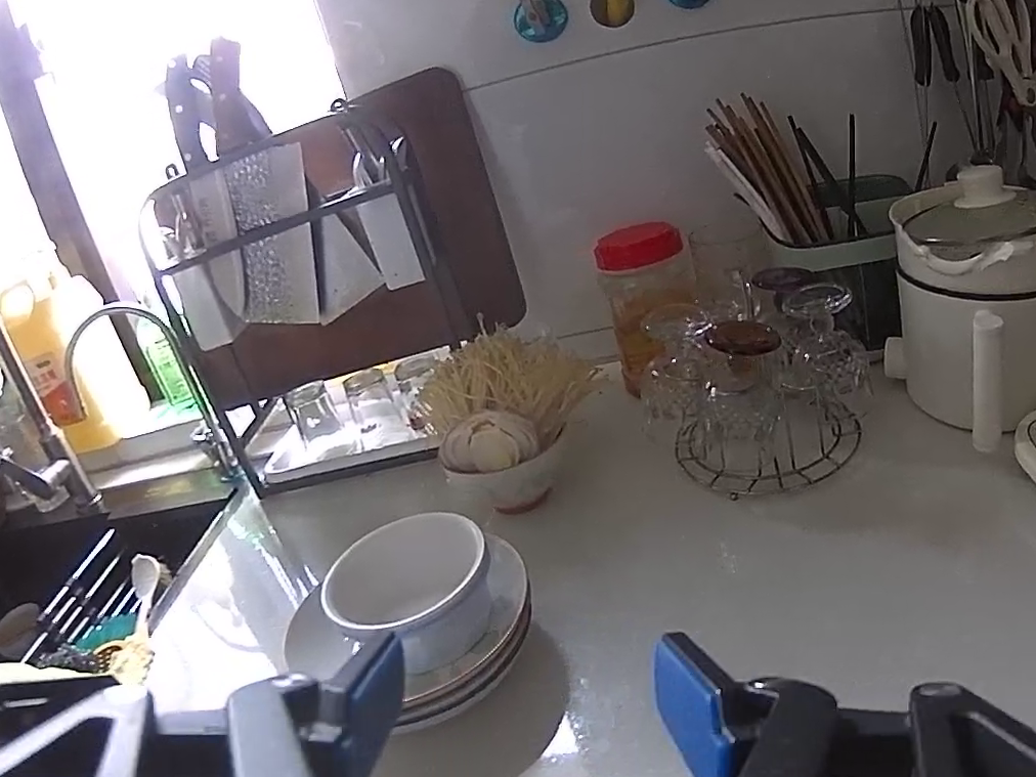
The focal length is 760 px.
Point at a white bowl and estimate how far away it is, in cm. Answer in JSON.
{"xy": [414, 579], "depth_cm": 56.8}
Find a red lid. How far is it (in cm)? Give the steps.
Pixel: (647, 243)
Opposite edges: (595, 258), (680, 233)
Size in the image = √((680 − 595)² + (258 − 233)²) = 89 px
Real size ≈ 9.2 cm
Depth = focal length × real size ÷ size in the image = 760 × 9.2 ÷ 89 = 78.6 cm
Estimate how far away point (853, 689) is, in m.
0.422
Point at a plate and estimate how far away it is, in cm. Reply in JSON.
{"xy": [311, 649], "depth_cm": 53.3}
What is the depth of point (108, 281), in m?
1.068
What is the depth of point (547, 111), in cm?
75.9
